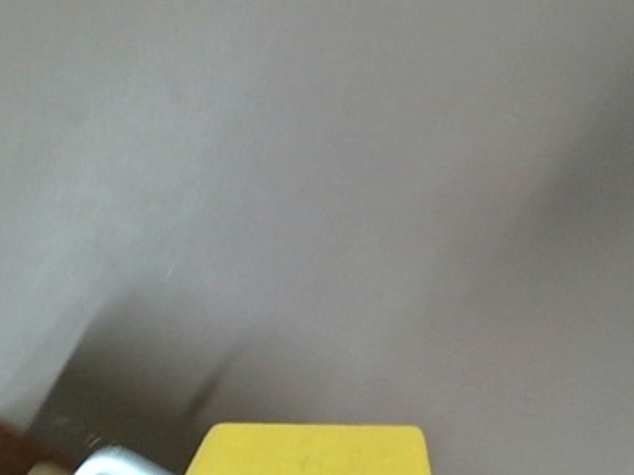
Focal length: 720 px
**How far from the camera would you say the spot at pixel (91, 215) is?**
The spot at pixel (91, 215) is at a depth of 50.9 cm.

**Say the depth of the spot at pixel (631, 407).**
By my estimate, the spot at pixel (631, 407) is 51.0 cm from the camera.

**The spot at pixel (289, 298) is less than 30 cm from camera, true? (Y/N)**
N

